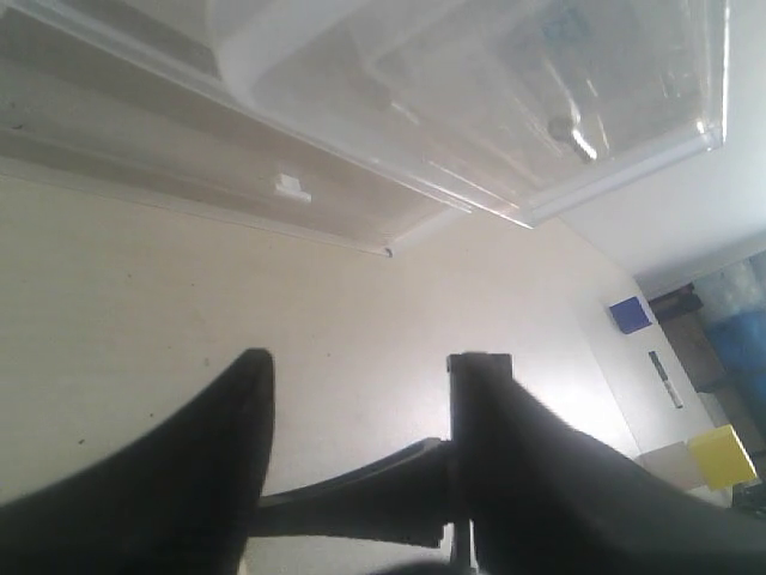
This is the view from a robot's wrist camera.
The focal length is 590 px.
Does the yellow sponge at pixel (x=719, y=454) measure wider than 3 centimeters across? yep
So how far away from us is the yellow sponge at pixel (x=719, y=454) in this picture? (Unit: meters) approx. 0.800 meters
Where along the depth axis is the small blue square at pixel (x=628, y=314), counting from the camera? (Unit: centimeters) approx. 129.5 centimeters
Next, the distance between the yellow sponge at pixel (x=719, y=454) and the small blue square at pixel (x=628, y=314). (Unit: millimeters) approx. 523 millimeters
